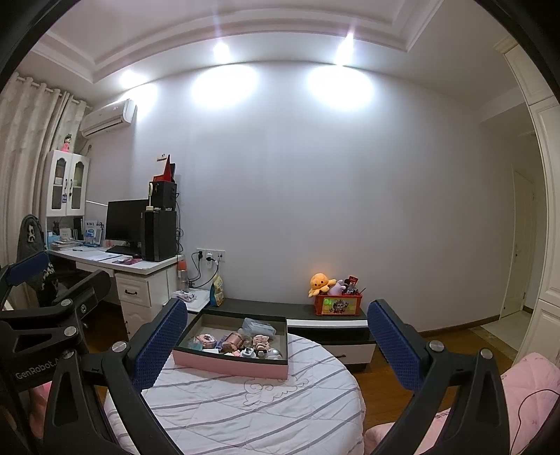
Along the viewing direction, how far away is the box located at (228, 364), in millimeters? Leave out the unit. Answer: 413
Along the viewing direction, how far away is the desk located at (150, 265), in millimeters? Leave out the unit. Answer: 1217
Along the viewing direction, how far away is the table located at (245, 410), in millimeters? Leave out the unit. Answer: 310
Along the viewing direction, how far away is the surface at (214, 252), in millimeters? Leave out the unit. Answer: 1628
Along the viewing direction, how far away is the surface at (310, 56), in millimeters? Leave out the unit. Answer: 1389
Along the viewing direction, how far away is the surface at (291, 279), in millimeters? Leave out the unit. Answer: 1615
